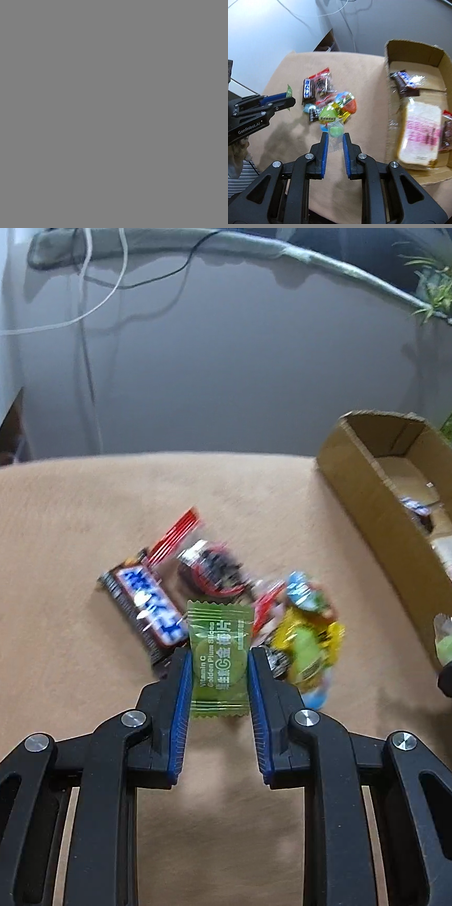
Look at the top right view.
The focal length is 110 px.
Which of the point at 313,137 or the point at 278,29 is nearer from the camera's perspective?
the point at 313,137

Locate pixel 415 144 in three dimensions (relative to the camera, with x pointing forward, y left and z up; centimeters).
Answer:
(11.6, -10.6, -4.6)

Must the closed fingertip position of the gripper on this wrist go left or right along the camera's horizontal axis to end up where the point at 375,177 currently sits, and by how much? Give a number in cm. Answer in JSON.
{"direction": "right", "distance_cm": 3.0}

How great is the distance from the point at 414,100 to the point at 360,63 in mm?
159

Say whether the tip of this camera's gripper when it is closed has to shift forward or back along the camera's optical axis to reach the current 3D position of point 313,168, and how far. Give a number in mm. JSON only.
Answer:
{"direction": "back", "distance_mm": 61}

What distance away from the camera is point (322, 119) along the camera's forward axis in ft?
0.659

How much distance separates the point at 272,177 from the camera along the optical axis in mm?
49

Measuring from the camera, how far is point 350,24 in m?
0.493

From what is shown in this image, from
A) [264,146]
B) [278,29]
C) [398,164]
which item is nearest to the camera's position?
[398,164]

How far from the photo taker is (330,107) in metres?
0.207

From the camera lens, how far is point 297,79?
293mm

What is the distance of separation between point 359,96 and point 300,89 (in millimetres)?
162

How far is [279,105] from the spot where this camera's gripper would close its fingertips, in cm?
10.1

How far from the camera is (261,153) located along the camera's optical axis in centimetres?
25.1

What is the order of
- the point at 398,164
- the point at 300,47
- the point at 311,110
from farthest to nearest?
the point at 300,47, the point at 311,110, the point at 398,164

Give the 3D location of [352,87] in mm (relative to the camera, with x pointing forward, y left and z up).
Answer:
(229, -28, 54)

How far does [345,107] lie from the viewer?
0.201 meters

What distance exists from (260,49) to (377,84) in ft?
1.404

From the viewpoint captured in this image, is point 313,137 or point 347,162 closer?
point 347,162

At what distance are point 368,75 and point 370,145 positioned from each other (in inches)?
5.91

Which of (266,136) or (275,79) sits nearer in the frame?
(266,136)

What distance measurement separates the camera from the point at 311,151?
87mm

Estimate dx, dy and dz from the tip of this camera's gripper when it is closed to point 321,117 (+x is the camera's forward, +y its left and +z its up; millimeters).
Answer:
(71, 29, 23)

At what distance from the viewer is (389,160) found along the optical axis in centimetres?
16.1

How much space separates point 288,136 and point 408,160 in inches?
10.08

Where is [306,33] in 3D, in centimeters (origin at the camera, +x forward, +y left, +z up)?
(42.5, 17.2, 41.6)

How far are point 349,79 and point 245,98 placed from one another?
0.233m
